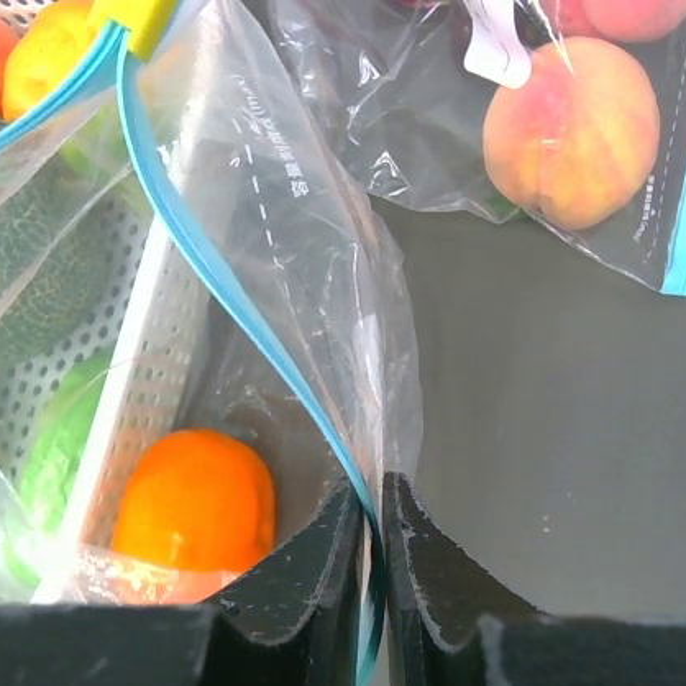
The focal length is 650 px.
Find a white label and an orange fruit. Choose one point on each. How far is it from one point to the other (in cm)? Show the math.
White label: at (496, 56), depth ≈ 25.9 cm
Orange fruit: at (197, 509), depth ≈ 26.1 cm
Offset across the image ≈ 22.0 cm
Depth offset = 26.1 - 25.9 = 0.2 cm
Total distance = √(offset across the image² + depth offset²) = √(22.0² + 0.2²) = 22.0 cm
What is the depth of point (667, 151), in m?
0.268
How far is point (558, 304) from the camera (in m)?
0.305
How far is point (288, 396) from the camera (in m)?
0.327
